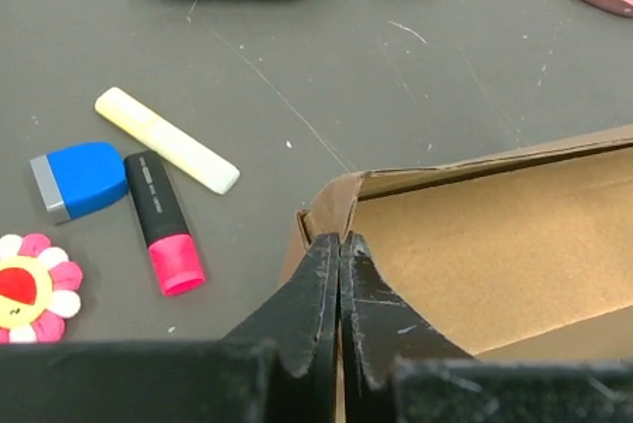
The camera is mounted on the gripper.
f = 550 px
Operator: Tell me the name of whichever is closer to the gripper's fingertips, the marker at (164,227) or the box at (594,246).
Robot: the box
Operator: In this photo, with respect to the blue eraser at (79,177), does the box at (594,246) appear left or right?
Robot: right
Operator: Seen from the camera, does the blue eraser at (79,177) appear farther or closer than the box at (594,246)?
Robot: farther
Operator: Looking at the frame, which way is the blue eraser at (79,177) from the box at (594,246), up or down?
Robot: up
